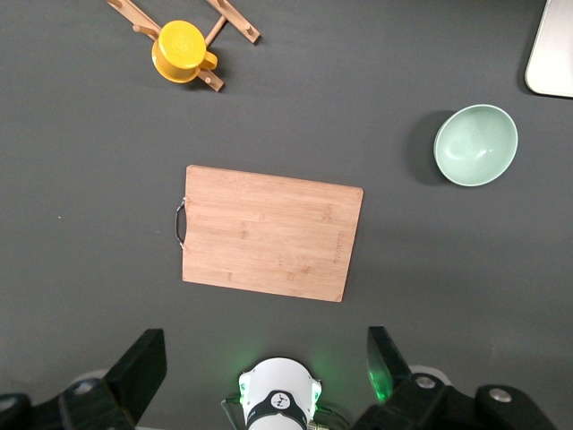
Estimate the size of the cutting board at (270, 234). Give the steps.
Physical span ≈ 32.8 cm
Edge pixels: (185, 222), (353, 246)
Span in pixels = √((353 - 185)² + (246 - 222)²) = 170 px
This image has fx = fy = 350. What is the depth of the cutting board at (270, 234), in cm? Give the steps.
Distance from the camera = focal length · physical span / span in pixels = 350 · 32.8 / 170 = 67.5 cm
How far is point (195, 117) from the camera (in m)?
0.627
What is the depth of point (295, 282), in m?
0.703
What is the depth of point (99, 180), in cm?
66.6
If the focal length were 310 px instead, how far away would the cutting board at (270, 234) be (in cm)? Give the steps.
Distance from the camera = focal length · physical span / span in pixels = 310 · 32.8 / 170 = 59.8 cm
